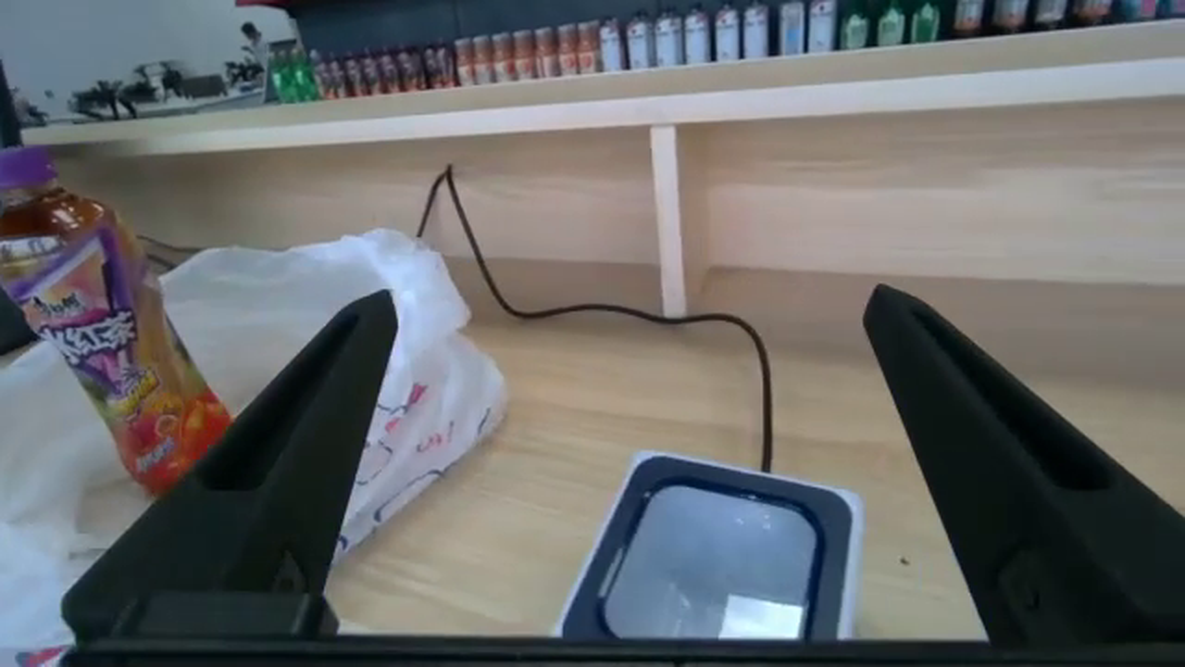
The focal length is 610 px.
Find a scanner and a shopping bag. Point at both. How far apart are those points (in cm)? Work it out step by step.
Scanner: pixel (713, 567), depth ~ 21.4 cm
Shopping bag: pixel (434, 378), depth ~ 34.8 cm
Offset in the image plane ~ 14.5 cm
Depth offset = 34.8 - 21.4 = 13.4 cm
Distance = sqrt(offset in the image plane**2 + depth offset**2) = sqrt(14.5**2 + 13.4**2) = 19.7 cm
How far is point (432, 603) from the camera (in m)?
0.29
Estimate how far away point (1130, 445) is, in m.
0.32
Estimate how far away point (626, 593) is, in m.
0.21
